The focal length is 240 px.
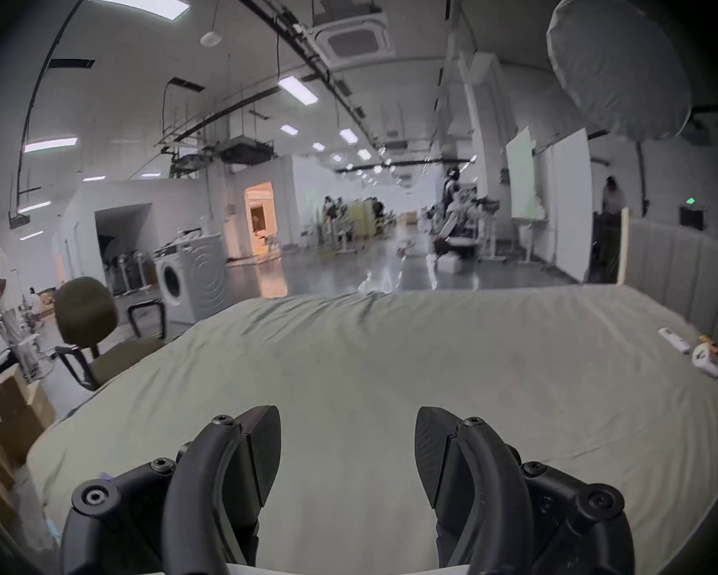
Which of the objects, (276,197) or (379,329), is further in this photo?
(276,197)

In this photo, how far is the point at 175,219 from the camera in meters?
5.484

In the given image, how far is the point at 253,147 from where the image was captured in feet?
18.362

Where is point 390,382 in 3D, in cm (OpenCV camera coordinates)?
(6.4, 18.4, 44.7)

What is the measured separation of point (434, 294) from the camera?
916 millimetres

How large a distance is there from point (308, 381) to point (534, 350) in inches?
20.81

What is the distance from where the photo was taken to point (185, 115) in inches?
177.98

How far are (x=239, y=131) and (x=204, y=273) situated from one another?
5906 mm

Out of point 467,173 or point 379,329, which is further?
point 467,173

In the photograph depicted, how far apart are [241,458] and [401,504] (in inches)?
10.22

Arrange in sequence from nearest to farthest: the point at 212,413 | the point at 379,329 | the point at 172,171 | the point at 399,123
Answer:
the point at 212,413
the point at 379,329
the point at 172,171
the point at 399,123

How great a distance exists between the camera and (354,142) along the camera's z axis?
266.73 inches

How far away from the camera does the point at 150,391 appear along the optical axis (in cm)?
41.5

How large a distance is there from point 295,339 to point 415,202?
22.494ft

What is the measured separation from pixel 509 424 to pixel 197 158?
817.9 centimetres

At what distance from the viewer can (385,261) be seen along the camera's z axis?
4229mm

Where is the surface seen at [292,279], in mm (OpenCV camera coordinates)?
(-1065, -137, 3801)

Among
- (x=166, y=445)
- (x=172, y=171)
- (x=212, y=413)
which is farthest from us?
(x=172, y=171)

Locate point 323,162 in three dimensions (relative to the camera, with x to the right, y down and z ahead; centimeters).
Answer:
(-111.8, -411.3, 727.1)

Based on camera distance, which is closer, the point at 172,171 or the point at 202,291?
the point at 202,291

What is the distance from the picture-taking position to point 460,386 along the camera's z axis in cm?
40.7

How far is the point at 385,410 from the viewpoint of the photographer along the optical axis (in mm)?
374

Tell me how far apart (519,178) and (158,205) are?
8.356m
